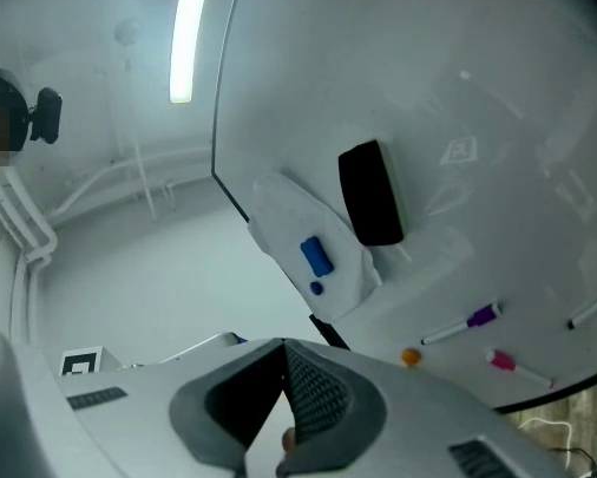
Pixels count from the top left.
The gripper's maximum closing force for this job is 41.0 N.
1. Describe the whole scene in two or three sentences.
A gripper with dark fingers is in front of a glossy white board, which holds a black eraser-like block, some markers and a crumpled white cloth or sheet with small blue items on it. Behind it is a pale room with white pipes and a bright strip light.
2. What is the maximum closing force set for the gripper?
The maximum closing force is set to 41.0 N.
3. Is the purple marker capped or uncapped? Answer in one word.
Capped
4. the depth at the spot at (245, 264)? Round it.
180cm
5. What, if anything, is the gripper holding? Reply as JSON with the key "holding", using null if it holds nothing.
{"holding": null}
